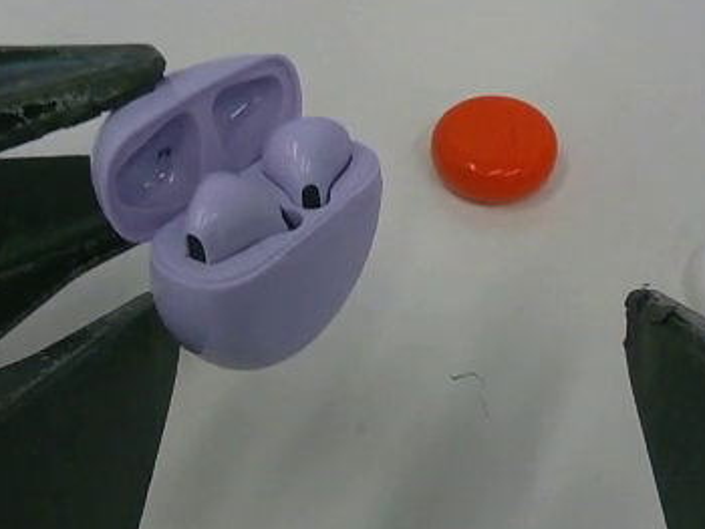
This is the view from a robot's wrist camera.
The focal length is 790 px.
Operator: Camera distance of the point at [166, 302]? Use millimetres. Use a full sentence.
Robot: In camera coordinates, the point at [166, 302] has a depth of 124 mm.
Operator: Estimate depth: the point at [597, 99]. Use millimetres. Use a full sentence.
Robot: The camera is separated from the point at [597, 99] by 330 mm.
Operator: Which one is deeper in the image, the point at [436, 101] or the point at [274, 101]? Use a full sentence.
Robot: Of the pair the point at [274, 101] and the point at [436, 101], the one farther out is the point at [436, 101].
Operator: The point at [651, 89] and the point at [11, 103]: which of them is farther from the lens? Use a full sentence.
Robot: Of the point at [651, 89] and the point at [11, 103], the one sitting further away is the point at [651, 89].
